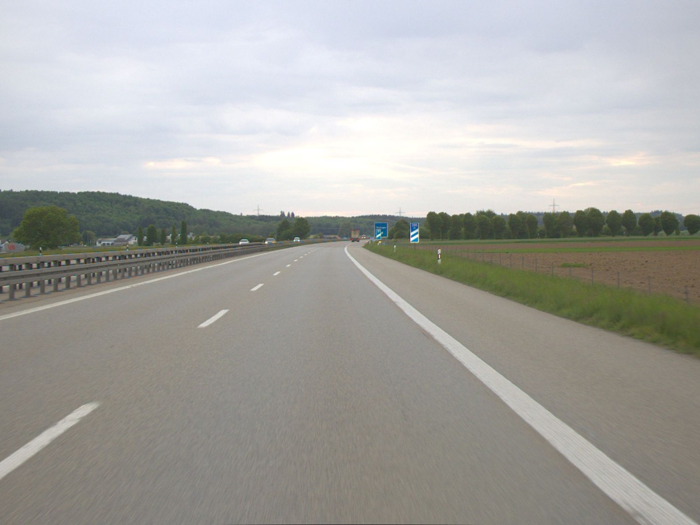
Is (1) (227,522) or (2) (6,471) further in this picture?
(2) (6,471)

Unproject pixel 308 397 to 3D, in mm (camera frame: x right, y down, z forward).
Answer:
(-395, 1274, 14241)

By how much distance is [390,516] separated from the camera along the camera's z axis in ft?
27.3

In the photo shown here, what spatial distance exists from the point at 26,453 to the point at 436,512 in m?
3.44

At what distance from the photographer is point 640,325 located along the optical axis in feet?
80.2

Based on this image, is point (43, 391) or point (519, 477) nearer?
point (519, 477)

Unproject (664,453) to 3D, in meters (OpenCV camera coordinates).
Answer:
(2.25, 1.36, 10.76)

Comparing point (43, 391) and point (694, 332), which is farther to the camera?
point (694, 332)

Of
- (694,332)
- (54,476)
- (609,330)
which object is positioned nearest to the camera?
(54,476)

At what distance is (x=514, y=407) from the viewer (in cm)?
1355

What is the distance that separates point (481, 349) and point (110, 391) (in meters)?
7.28

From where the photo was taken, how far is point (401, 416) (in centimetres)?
1284

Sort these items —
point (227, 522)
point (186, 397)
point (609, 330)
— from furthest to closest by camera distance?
point (609, 330) → point (186, 397) → point (227, 522)

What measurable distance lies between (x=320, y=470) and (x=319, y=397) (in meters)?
4.36

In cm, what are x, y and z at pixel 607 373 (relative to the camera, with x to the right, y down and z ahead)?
(294, 126, 1716)

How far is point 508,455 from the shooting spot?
10.7 m

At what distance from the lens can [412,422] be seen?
12332 millimetres

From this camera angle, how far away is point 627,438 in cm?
1152

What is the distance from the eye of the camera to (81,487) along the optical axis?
908cm

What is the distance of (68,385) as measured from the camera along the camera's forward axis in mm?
15192

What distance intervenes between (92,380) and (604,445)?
21.2 ft

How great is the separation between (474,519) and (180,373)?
8840 mm

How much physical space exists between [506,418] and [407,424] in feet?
3.25
